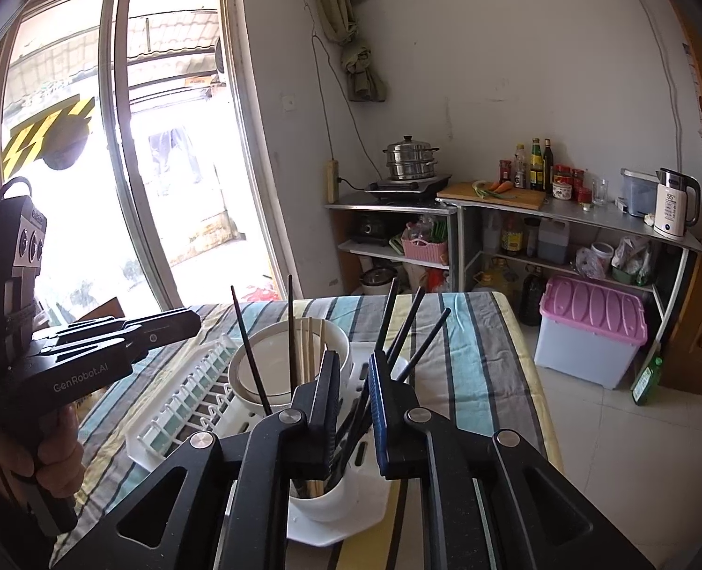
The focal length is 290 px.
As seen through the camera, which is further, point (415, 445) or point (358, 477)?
point (358, 477)

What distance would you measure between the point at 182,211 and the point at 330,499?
3.117m

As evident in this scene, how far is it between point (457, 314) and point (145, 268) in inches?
48.72

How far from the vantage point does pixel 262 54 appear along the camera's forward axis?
1027 mm

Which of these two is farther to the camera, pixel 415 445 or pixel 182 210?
pixel 182 210

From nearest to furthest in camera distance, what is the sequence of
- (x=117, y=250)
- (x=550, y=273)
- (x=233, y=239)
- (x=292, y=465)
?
(x=292, y=465) → (x=117, y=250) → (x=550, y=273) → (x=233, y=239)

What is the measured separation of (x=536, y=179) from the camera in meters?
1.113

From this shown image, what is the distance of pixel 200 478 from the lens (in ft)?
0.168

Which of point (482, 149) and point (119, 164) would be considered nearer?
point (119, 164)

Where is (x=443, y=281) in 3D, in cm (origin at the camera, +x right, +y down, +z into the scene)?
(50.1, -2.2, 150.9)

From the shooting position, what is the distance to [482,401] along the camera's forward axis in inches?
12.30

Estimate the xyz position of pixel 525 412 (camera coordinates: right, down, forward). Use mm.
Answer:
(210, 154, 277)

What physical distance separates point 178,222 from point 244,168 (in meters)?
1.758

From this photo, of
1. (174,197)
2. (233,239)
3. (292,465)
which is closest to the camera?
(292,465)

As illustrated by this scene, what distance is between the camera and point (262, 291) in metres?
2.244

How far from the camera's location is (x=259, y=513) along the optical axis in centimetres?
4.4

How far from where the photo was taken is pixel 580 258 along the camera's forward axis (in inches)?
41.03

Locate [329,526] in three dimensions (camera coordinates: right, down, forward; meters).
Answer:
(-0.020, 0.223, 0.197)

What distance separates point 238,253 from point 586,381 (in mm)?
3258

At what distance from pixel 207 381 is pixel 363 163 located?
1.585m

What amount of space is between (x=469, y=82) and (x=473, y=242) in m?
0.879

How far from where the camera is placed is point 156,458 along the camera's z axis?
0.885ft

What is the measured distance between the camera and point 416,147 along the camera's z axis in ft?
4.135
